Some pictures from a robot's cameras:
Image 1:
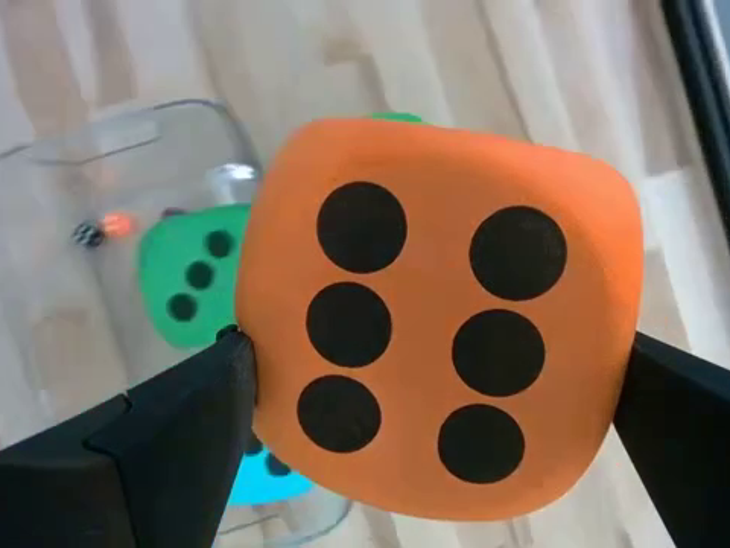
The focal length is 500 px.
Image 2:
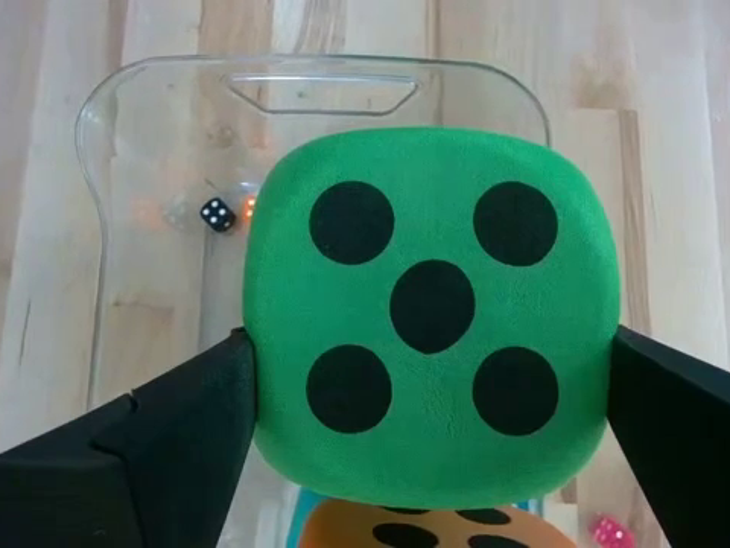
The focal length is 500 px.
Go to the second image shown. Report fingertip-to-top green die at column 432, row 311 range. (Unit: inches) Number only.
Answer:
0.6
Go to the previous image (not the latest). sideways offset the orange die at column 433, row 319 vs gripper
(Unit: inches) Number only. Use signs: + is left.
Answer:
+0.1
